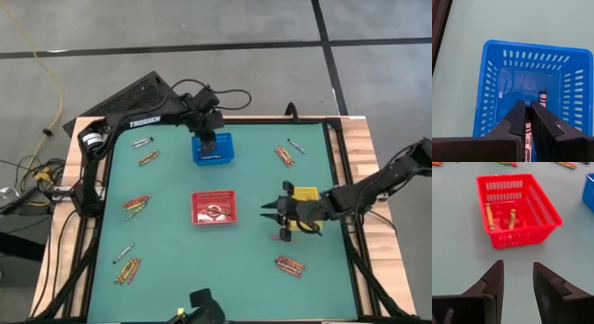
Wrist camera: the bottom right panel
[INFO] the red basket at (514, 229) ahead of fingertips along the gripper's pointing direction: 3.8 inches
